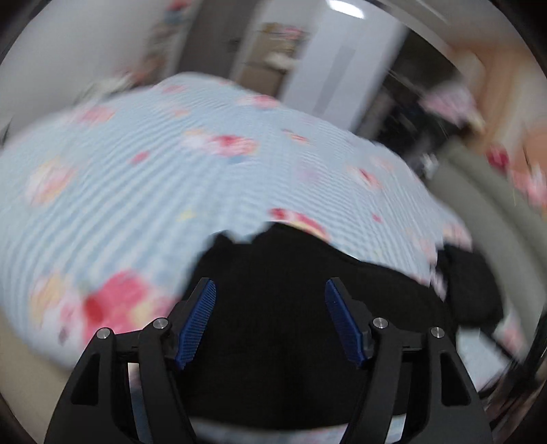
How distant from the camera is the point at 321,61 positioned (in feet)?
4.967

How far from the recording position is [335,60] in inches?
58.22

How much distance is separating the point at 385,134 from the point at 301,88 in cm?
99.8

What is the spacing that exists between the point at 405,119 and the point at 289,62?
1328 millimetres

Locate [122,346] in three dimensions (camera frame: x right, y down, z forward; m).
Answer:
(-0.057, 0.047, 0.056)

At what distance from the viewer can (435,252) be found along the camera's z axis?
0.596 m

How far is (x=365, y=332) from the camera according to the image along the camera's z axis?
0.068m

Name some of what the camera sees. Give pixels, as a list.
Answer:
- black garment (294, 328)

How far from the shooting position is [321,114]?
6.032 feet

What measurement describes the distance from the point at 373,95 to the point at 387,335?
228.4 centimetres

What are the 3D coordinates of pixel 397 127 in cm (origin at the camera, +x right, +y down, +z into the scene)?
(135.6, -102.8, 175.6)

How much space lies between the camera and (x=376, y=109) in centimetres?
172.1

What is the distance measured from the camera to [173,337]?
67mm

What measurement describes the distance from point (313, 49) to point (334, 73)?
32.5cm

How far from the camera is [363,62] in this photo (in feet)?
4.683
